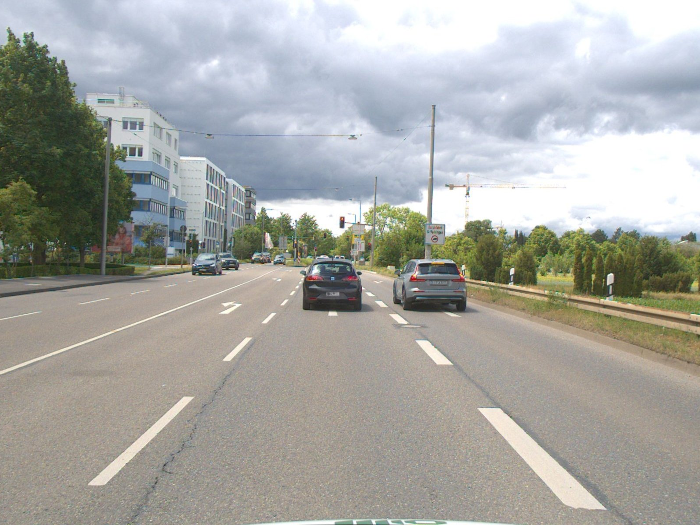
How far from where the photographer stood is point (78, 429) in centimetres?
628

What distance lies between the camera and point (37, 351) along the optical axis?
433 inches

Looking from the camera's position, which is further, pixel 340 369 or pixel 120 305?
pixel 120 305

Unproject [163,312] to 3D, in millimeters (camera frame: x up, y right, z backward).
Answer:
(-1249, -4902, -18625)

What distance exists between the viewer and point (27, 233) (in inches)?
1400

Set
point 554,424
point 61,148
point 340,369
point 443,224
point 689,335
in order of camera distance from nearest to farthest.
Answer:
point 554,424 < point 340,369 < point 689,335 < point 61,148 < point 443,224

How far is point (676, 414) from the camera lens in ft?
23.2

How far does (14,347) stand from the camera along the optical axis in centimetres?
1146

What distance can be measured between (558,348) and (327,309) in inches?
371

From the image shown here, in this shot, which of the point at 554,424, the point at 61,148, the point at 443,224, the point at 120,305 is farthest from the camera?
the point at 443,224

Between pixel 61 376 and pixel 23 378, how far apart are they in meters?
0.43

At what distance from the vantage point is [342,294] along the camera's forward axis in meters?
19.6

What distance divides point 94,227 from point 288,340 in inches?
1490

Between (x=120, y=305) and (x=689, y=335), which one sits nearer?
(x=689, y=335)

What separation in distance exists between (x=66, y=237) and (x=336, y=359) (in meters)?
37.6

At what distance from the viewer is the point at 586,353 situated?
1155cm

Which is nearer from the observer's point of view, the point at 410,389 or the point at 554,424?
the point at 554,424

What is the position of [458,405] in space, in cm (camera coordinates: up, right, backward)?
(-144, 115, -748)

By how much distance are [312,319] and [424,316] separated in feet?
9.96

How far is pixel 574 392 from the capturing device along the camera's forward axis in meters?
8.21

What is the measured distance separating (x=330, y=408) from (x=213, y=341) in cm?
575

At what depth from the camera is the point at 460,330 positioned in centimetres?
1472

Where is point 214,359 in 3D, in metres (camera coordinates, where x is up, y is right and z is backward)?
(-1.37, -2.01, -10.52)
